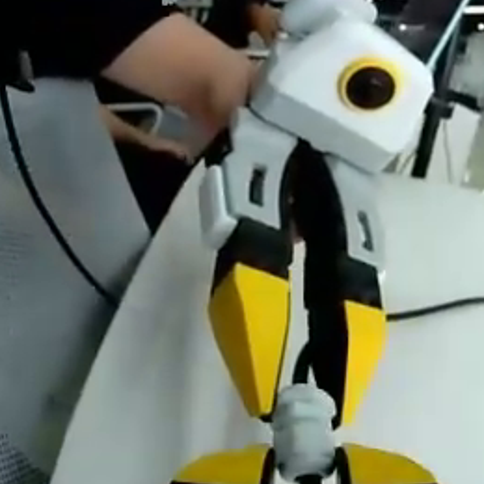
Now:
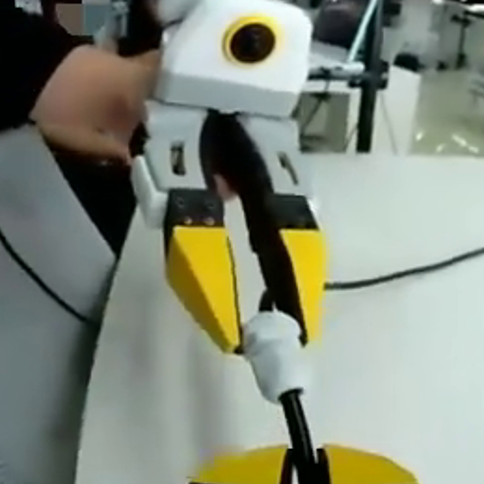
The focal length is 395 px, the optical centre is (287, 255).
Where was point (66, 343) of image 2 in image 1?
[80, 313]
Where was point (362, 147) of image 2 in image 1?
[417, 173]
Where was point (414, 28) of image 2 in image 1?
[476, 70]
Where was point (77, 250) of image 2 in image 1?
[110, 221]
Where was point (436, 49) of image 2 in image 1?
out of view
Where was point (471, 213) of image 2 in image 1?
out of view
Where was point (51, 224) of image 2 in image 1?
[89, 186]
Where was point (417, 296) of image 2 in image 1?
[460, 330]
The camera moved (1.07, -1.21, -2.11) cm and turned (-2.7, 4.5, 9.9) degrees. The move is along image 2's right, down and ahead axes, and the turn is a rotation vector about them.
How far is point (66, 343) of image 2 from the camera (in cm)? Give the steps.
Match in image 1: (80, 313)
Lens distortion: too large to triangulate
Estimated depth ≈ 26.2 cm
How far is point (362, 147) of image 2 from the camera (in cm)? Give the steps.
Match in image 1: (417, 173)
Lens distortion: too large to triangulate
Estimated depth ≈ 80.8 cm
